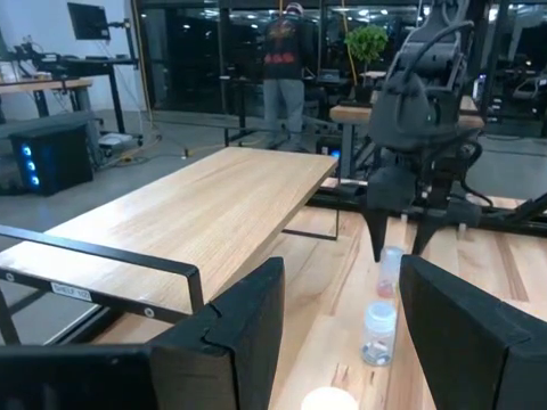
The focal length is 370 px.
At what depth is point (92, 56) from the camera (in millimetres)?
4021

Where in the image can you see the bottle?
[392, 270]

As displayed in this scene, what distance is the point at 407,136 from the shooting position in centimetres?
35.9

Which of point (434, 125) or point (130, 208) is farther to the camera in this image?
point (130, 208)

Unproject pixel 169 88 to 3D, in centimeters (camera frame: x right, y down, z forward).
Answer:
(-129.2, -146.1, 476.5)

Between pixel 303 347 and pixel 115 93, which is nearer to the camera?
pixel 303 347

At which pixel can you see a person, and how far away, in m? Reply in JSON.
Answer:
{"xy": [283, 62], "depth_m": 3.279}

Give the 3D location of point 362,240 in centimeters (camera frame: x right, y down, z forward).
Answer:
(15.6, 6.2, 63.0)

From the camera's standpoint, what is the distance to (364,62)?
2289 millimetres

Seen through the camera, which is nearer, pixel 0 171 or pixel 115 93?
pixel 0 171

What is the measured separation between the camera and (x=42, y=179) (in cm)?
311.0

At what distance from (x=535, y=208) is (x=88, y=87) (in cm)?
392.0

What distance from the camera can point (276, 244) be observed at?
2.049ft

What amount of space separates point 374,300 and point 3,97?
4180mm

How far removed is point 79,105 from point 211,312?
164.78 inches

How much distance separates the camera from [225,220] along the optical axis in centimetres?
37.2

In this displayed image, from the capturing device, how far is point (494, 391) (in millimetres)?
58

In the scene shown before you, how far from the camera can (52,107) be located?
3.79 metres

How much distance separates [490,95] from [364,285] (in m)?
2.15
